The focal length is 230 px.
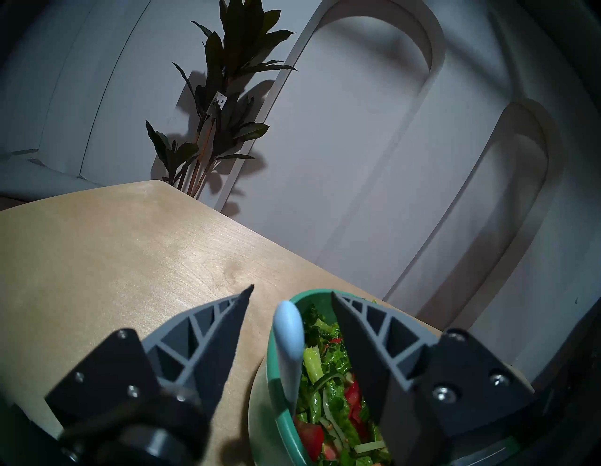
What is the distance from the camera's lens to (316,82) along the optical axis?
4.553ft

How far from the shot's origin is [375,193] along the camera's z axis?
137.7cm

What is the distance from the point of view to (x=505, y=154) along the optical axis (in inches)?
55.76

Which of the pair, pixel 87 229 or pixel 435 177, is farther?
pixel 435 177

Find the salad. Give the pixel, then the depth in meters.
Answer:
(329, 390), 0.156 meters

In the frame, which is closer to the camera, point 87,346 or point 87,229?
point 87,346

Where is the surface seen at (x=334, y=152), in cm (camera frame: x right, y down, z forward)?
(26.3, -52.9, 149.6)

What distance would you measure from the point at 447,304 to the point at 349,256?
1.040 metres

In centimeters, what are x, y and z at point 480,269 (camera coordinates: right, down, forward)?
(150.7, 31.0, 165.8)

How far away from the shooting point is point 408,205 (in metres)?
1.382

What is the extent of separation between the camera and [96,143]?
156.1 cm

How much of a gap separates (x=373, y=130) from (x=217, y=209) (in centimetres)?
116.2

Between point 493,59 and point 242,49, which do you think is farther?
point 493,59

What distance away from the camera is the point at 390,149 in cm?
136.7

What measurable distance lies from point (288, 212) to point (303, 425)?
4.969 ft

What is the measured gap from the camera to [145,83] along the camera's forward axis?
1.421m

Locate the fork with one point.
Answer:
[289, 339]

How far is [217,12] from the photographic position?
126.5cm

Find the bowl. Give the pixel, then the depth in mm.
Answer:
(271, 364), 123 mm

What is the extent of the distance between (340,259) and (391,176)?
616 mm
